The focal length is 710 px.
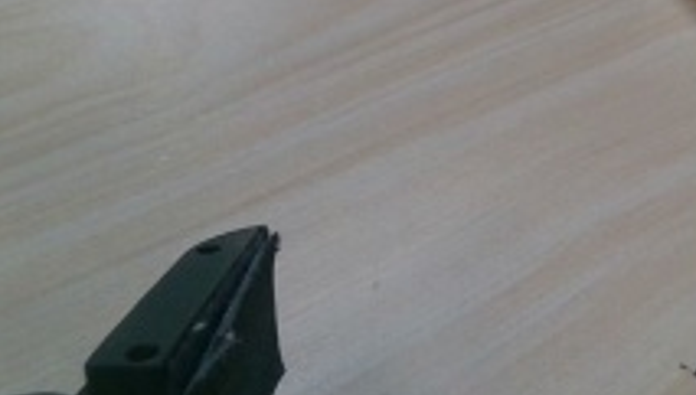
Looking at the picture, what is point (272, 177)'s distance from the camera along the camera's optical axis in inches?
6.47

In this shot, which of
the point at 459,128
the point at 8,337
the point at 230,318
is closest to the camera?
the point at 230,318

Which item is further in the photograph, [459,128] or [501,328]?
[459,128]

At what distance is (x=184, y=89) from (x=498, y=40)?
0.288 ft

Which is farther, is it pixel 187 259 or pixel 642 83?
pixel 642 83

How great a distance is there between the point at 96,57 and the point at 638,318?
0.14 m

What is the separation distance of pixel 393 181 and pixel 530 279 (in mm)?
39

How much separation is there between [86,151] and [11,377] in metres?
0.05

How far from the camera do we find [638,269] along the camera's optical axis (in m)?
0.16

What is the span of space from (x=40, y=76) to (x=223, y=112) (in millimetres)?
41

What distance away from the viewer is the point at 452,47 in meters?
0.20

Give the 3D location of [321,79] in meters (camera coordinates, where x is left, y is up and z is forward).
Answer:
(0.006, 0.030, 0.182)

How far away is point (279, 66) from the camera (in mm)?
183

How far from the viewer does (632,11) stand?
21.6 centimetres

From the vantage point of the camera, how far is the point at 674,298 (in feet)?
0.53

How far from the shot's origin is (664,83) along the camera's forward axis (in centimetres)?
20.0

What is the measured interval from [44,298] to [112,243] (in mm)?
17

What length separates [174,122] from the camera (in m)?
0.17

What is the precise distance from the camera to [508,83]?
0.19 metres

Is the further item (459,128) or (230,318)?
(459,128)

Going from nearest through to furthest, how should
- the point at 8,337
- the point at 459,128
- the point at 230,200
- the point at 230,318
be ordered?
1. the point at 230,318
2. the point at 8,337
3. the point at 230,200
4. the point at 459,128

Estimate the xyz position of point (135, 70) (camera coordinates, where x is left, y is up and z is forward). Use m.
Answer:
(0.050, 0.030, 0.176)

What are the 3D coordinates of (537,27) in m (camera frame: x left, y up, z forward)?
(-0.057, 0.050, 0.207)
